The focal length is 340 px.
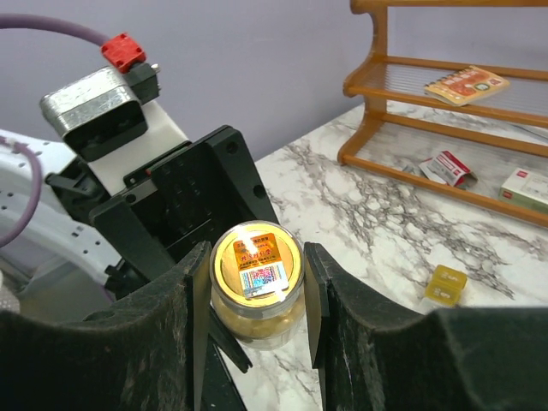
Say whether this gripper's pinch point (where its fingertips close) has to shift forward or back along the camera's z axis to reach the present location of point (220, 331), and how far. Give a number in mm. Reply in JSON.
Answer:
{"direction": "forward", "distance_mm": 39}

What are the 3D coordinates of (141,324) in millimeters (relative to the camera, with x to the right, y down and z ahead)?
(-26, 23, 65)

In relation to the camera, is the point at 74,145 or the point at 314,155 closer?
the point at 74,145

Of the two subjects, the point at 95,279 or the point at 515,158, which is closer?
the point at 95,279

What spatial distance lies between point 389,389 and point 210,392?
1.544 ft

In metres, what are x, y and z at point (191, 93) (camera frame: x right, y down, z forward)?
(-0.171, -0.229, 0.680)

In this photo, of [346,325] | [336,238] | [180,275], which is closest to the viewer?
[346,325]

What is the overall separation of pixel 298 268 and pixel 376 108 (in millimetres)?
684

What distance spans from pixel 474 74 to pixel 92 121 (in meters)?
0.593

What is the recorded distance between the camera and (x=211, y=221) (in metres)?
0.234

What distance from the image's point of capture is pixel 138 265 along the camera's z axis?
19.2cm

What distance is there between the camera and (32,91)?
1.791ft

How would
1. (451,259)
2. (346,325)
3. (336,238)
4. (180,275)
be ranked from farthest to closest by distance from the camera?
(336,238), (451,259), (180,275), (346,325)

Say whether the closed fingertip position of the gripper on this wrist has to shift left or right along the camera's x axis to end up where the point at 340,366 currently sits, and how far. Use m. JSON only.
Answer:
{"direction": "right", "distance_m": 0.022}

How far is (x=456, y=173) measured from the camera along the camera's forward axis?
0.574 meters

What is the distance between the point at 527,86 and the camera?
519mm

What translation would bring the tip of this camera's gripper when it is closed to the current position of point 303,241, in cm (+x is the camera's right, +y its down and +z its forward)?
(5.7, 4.4, 45.3)

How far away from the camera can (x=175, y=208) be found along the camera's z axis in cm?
21.8

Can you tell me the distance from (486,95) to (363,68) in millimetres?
226

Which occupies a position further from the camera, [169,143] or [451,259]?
[451,259]

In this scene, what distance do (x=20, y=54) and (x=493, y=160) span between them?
826 millimetres

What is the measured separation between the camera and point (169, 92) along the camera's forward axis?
65.7 centimetres

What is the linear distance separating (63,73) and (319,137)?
20.78 inches

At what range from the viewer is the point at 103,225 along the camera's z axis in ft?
0.601

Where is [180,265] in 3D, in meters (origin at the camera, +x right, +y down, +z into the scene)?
(-0.032, 0.019, 0.112)

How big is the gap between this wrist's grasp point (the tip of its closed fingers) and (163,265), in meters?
0.077

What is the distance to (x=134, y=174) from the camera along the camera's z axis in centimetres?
20.8
